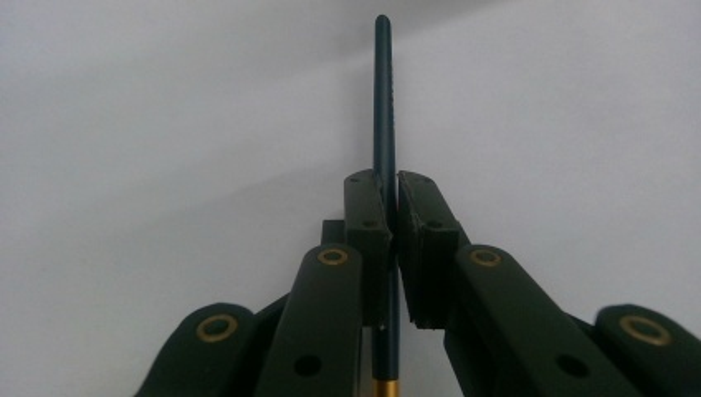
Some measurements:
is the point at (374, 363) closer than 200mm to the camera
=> yes
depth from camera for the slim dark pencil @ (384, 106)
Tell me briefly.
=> Around 118mm.
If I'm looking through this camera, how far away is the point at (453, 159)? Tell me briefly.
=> Close to 127mm.
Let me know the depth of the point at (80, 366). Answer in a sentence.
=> It's about 106mm away.
